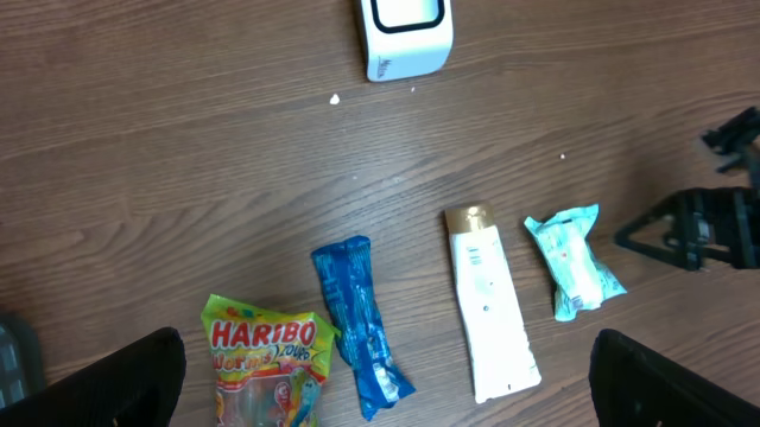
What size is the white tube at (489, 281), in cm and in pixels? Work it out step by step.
True span ~ 21.2 cm
Edges: (476, 204), (509, 393)
Span in pixels = sqrt((509 - 476)**2 + (393 - 204)**2) = 192 px
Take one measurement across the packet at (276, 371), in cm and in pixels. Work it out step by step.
True span ~ 10.7 cm
Edges: (212, 360), (325, 380)
Span in pixels = sqrt((325 - 212)**2 + (380 - 360)**2) = 115 px
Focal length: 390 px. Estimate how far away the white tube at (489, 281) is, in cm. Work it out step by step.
Depth = focal length * true span / span in pixels = 390 * 21.2 / 192 = 43.1 cm
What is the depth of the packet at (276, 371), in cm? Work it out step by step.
Depth = focal length * true span / span in pixels = 390 * 10.7 / 115 = 36.3 cm
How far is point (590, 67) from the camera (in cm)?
47.3
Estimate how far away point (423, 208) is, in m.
0.431
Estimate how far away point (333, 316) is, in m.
0.390
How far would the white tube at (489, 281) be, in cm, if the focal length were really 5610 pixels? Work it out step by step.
Depth = focal length * true span / span in pixels = 5610 * 21.2 / 192 = 619.4 cm
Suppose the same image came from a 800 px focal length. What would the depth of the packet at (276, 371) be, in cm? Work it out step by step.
Depth = focal length * true span / span in pixels = 800 * 10.7 / 115 = 74.4 cm
